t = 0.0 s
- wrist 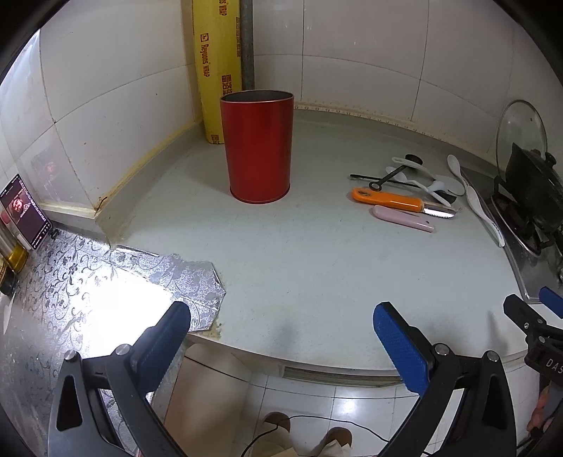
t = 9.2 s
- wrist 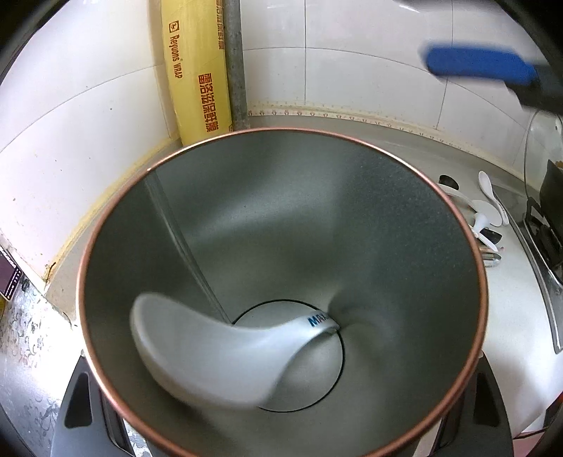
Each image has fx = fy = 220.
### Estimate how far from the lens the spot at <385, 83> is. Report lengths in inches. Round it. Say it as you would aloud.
twelve inches

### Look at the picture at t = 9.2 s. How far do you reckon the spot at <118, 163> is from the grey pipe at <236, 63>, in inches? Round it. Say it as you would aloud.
nine inches

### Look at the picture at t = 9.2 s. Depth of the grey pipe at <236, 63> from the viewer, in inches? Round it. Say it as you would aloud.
ten inches

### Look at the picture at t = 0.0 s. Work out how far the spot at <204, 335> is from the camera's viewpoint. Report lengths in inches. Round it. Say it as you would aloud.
seven inches

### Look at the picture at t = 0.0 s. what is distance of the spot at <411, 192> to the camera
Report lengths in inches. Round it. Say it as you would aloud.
twelve inches

